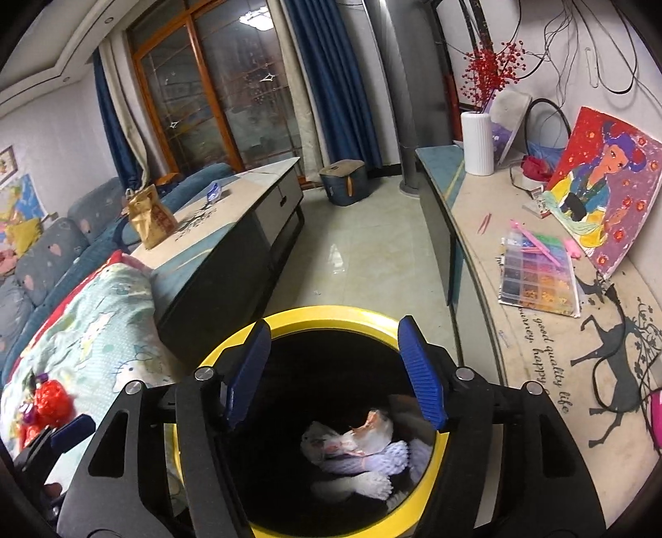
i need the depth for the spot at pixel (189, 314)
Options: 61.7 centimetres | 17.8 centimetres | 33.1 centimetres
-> 61.7 centimetres
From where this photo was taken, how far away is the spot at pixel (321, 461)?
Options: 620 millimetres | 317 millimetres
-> 317 millimetres
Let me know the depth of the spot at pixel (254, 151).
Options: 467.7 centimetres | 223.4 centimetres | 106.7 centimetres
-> 223.4 centimetres
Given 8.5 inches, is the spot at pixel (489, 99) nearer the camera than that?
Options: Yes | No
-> No
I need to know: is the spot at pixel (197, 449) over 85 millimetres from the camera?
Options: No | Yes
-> No
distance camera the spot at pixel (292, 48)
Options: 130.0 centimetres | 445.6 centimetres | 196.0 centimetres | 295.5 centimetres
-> 130.0 centimetres
